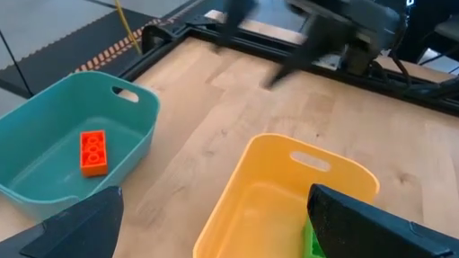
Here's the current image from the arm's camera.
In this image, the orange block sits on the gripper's left.
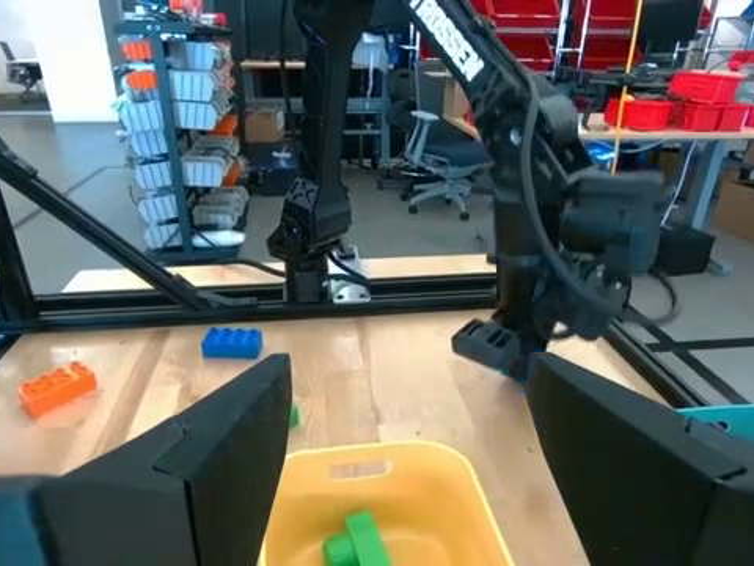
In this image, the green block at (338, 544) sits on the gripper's left.
